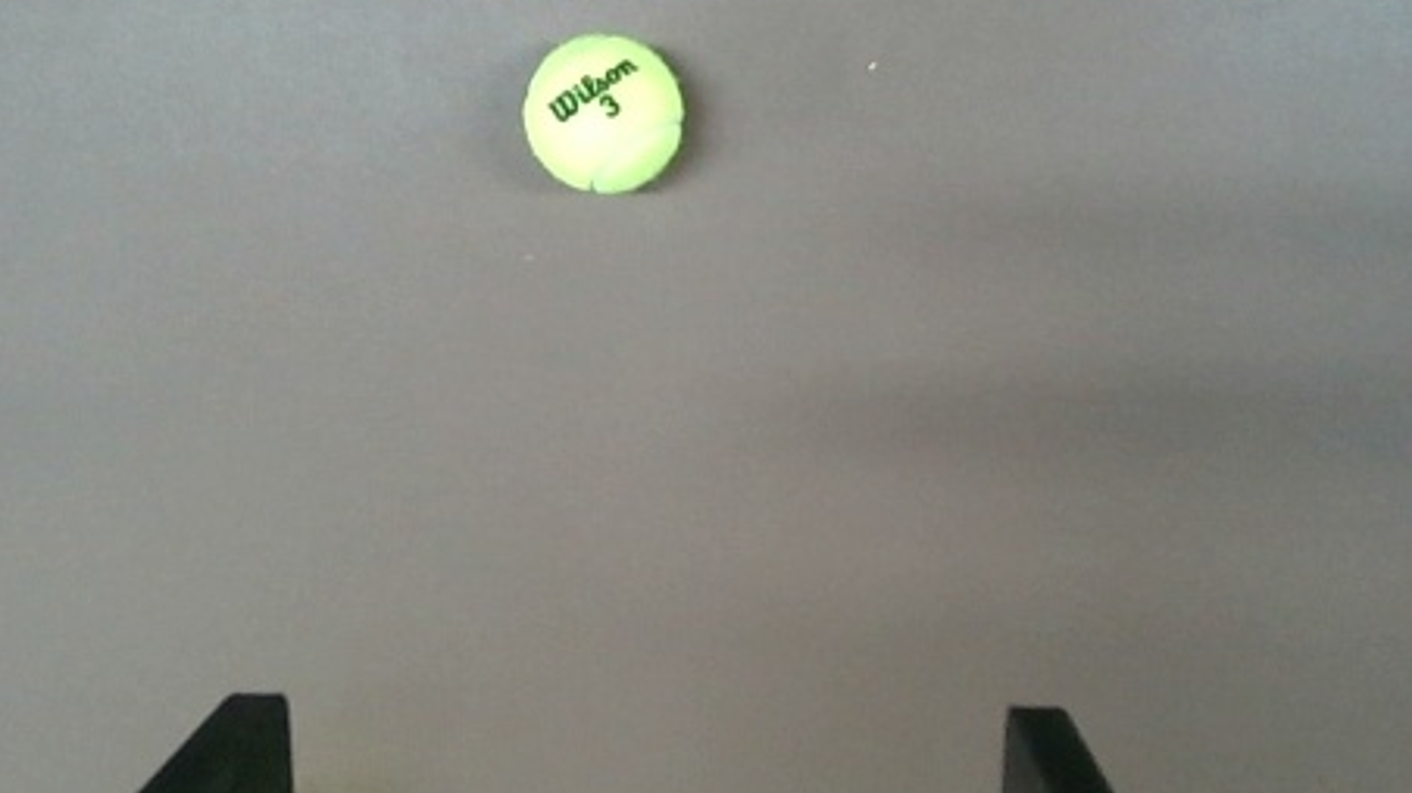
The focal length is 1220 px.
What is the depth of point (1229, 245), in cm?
56.6
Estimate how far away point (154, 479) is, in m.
0.594
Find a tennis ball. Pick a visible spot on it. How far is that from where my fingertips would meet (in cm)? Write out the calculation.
Where the fingertips would meet: pixel (649, 773), depth ≈ 16.4 cm
Tennis ball: pixel (601, 117), depth ≈ 49.9 cm
Ahead = object depth − fingertip depth = 49.9 − 16.4 = 33.5 cm
Right of the fingertips ≈ -4.1 cm
Down from the fingertips ≈ -14.4 cm
Total distance = √(ahead² + right² + down²) = √(33.5² + (-4.1)² + (-14.4)²) = 36.7 cm
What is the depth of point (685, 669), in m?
0.607
